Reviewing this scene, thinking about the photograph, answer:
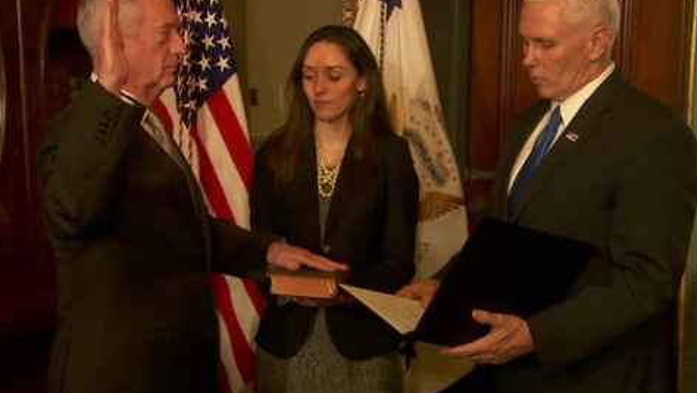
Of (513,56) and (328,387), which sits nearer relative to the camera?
(328,387)

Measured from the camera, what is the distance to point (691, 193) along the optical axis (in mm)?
1247

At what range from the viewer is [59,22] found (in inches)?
103

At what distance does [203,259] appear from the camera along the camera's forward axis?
4.84 feet

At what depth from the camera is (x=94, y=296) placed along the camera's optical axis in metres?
1.28

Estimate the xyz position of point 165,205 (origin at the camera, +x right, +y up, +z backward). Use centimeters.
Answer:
(-34, -2, -136)

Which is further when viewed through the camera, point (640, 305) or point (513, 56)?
point (513, 56)

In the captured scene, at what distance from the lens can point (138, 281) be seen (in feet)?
4.31

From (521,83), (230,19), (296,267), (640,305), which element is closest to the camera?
(640,305)

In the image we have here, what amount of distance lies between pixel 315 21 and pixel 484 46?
0.77 meters

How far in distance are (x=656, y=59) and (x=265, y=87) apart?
1.74m

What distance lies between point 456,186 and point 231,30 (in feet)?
4.91

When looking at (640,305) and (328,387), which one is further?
(328,387)

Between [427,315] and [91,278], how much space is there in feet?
1.93

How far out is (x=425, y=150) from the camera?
102 inches

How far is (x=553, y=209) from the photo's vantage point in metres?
1.33

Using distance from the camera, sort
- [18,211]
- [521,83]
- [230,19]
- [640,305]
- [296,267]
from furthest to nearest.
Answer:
[230,19], [521,83], [18,211], [296,267], [640,305]

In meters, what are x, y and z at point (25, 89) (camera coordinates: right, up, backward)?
(-1.12, 0.37, -2.51)

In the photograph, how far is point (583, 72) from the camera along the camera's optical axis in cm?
138

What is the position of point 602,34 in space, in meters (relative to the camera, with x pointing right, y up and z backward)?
(0.47, 0.30, -1.35)

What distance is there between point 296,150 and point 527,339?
836mm

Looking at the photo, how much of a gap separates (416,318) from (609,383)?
0.37 meters

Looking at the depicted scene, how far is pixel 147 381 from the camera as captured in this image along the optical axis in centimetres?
134
